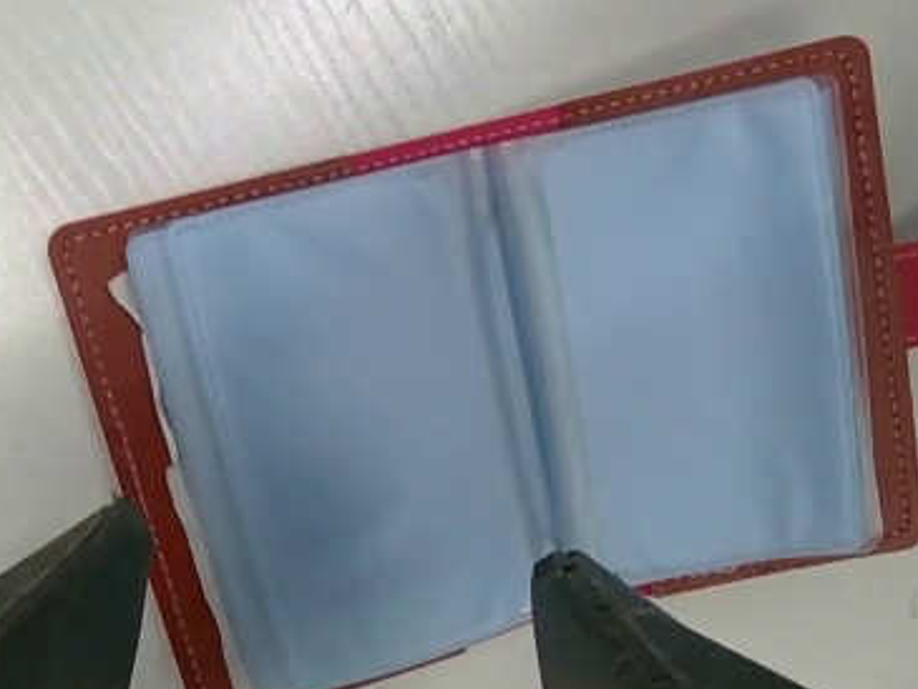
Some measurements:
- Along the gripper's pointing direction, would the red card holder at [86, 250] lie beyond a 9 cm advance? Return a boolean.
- False
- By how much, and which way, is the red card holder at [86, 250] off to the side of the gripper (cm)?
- Left by 4.7 cm.
